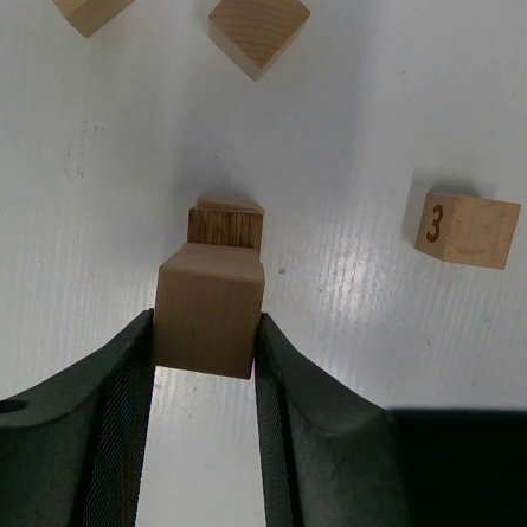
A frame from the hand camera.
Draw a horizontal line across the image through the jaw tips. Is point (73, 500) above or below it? Below.
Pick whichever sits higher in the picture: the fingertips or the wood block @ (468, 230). The wood block @ (468, 230).
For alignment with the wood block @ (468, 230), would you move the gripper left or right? Right.
